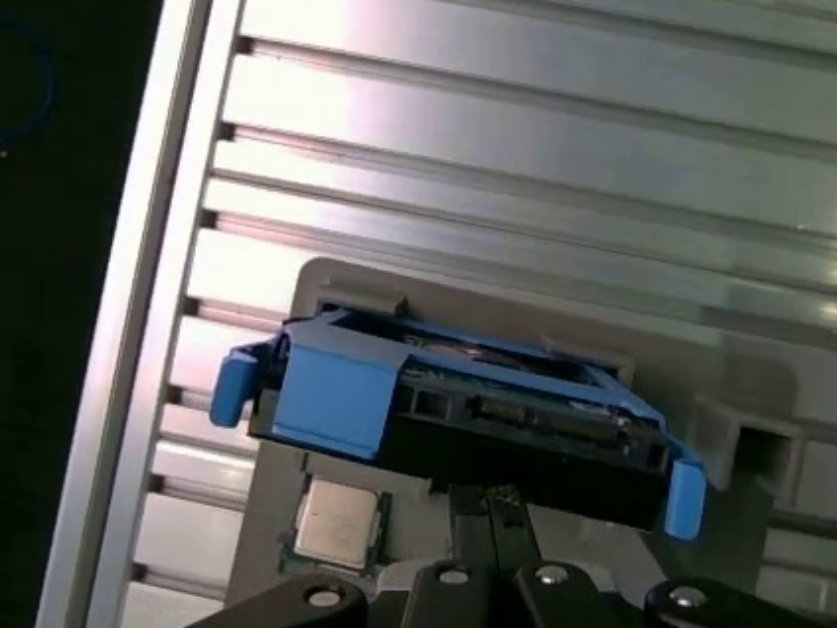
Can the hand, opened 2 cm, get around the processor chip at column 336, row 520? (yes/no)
No.
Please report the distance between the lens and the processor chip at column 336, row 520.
0.324 m.
